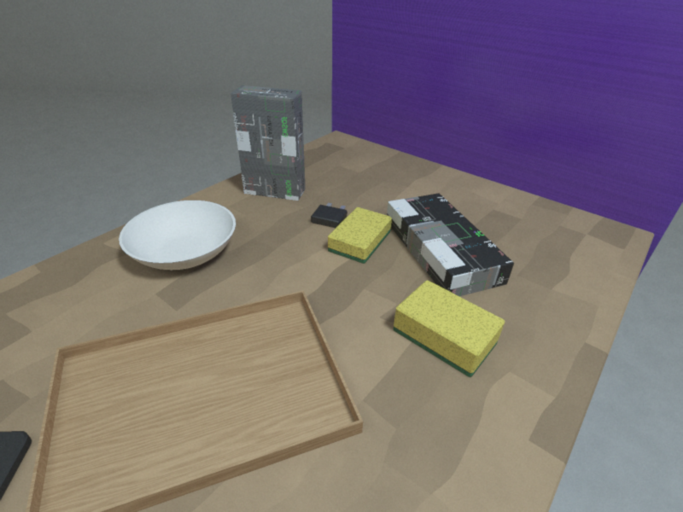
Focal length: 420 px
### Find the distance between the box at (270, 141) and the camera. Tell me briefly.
Estimated at 62.2 centimetres.

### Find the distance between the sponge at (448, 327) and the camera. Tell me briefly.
Estimated at 41.7 centimetres.

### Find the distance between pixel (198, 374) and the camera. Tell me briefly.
Estimated at 40.7 centimetres.

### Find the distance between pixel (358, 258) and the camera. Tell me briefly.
Estimated at 55.0 centimetres.

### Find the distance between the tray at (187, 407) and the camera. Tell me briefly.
Estimated at 37.8 centimetres.

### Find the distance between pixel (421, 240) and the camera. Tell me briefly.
Estimated at 53.4 centimetres.

